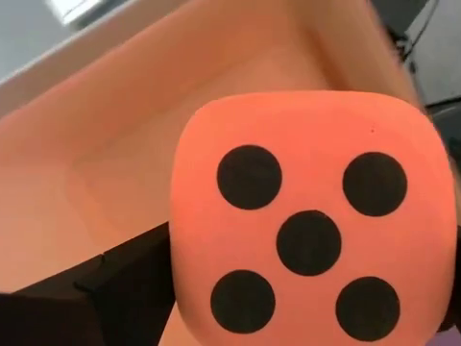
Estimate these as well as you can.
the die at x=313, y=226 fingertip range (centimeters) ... 3
